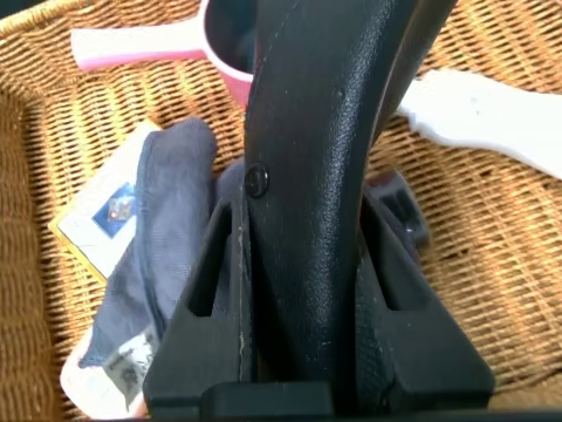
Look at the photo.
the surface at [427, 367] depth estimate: 6.7 cm
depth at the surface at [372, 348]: 7.6 cm
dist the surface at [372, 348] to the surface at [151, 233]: 12.7 cm
